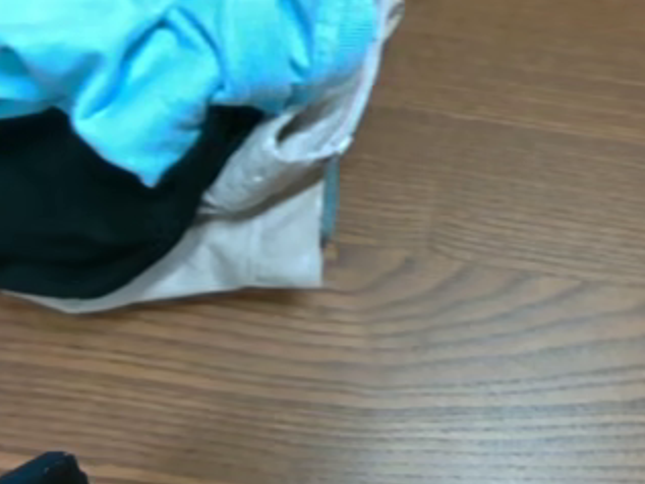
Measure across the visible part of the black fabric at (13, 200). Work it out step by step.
Actual size ~ 7.0 cm
Endpoints: (13, 119), (15, 290)
Apparent size = sqrt((15 - 13)**2 + (290 - 119)**2) = 171 px
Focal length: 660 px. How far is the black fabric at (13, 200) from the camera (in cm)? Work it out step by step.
Depth = focal length * actual size / apparent size = 660 * 7.0 / 171 = 27.0 cm
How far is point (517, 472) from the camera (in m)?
0.311
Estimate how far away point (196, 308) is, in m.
0.325
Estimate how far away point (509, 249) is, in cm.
35.3
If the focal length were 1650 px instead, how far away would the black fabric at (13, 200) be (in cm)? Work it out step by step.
Depth = focal length * actual size / apparent size = 1650 * 7.0 / 171 = 67.5 cm
